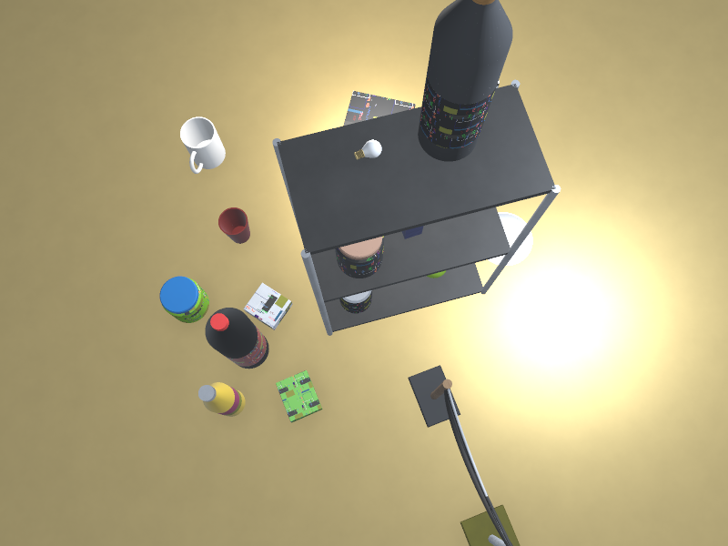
Operator: Estimate the camera's range to the jar at pixel (184, 299). Answer in a sentence.
Robot: In camera coordinates, the jar at pixel (184, 299) has a depth of 1.36 meters.
Operator: Could you estimate how far the box at pixel (267, 306) is from the camera? Answer in a sentence.
Robot: The range from the camera to the box at pixel (267, 306) is 1.43 meters.
Operator: Need the closer of the bottle at pixel (222, 399) and the spot at pixel (363, 95) to the camera. Answer in a sentence.
Robot: Between the bottle at pixel (222, 399) and the spot at pixel (363, 95), the one closer to the camera is the bottle at pixel (222, 399).
Operator: I want to know how far the mug at pixel (200, 136) is from the bottle at pixel (222, 399). Answer in a sentence.
Robot: Measured point to point, the mug at pixel (200, 136) and the bottle at pixel (222, 399) are 0.67 meters apart.
